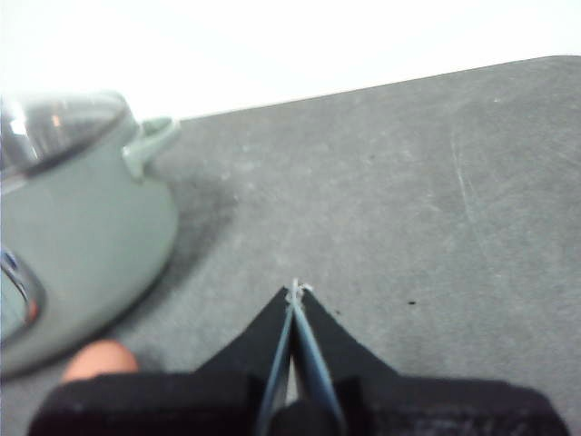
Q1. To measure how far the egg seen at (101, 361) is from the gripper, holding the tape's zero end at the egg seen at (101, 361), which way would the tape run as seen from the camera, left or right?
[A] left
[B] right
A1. B

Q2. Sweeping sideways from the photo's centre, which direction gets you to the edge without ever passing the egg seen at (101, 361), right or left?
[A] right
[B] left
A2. A

